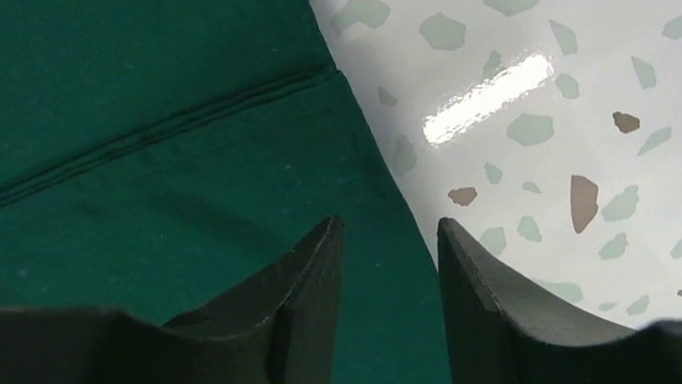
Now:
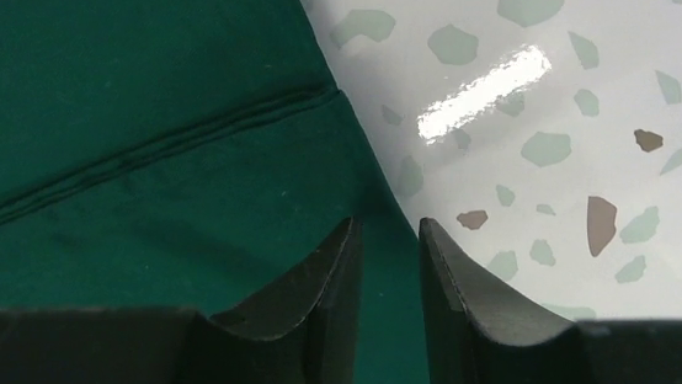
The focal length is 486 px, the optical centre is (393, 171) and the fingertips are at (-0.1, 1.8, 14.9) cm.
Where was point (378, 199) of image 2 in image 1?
[375, 174]
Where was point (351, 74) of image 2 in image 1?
[350, 57]
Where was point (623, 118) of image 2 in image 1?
[602, 101]
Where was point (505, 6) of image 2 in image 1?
out of view
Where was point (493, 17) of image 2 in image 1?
[479, 6]
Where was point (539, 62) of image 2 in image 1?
[522, 48]
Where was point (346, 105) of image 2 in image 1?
[345, 85]
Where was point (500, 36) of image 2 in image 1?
[486, 23]
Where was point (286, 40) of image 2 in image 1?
[291, 25]
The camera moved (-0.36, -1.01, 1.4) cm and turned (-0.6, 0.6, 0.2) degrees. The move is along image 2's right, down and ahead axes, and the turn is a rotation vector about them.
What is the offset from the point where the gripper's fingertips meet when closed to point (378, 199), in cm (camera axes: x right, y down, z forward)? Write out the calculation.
Match in image 1: (375, 174)
Lens distortion: small
Without the rotation = (375, 174) rotated by (0.6, -0.6, -0.2) degrees = (370, 169)
Disparity in y = 169 − 199 = -30 px
Pixels from centre = 169 − 171 = -2 px
Depth = (focal length × move down − pixels from centre × move ahead) / disparity = (486 × (-1.01) − (-2) × 1.4) / (-30) = (-490.86 − (-2.8)) / (-30) = -488.06 / (-30) = 16.3 cm
Right of the camera = (x − centre x) × depth / focal length = (378 − 393) × 16.3 / 486 = -0.5 cm
Down from the camera = (y − centre y) × depth / focal length = (199 − 171) × 16.3 / 486 = 0.9 cm
Offset = (right, down, depth) − fingertips = (-0.5, 0.9, 16.3) − (-0.1, 1.8, 14.9) = (-0.4, -0.9, 1.4) cm
Between the fingers? no
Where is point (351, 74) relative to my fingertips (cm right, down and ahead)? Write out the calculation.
Match in image 1: (350, 57)
Lens distortion: small
Without the rotation = (350, 57) rotated by (0.6, -0.6, -0.2) degrees = (344, 52)
Disparity in y = 52 − 74 = -22 px
Pixels from centre = 52 − 171 = -119 px
Depth = (focal length × move down − pixels from centre × move ahead) / disparity = (486 × (-1.01) − (-119) × 1.4) / (-22) = (-490.86 − (-166.6)) / (-22) = -324.26 / (-22) = 14.7 cm
Right of the camera = (x − centre x) × depth / focal length = (351 − 393) × 14.7 / 486 = -1.3 cm
Down from the camera = (y − centre y) × depth / focal length = (74 − 171) × 14.7 / 486 = -2.9 cm
Offset = (right, down, depth) − fingertips = (-1.3, -2.9, 14.7) − (-0.1, 1.8, 14.9) = (-1.2, -4.7, -0.2) cm
Between the fingers? no
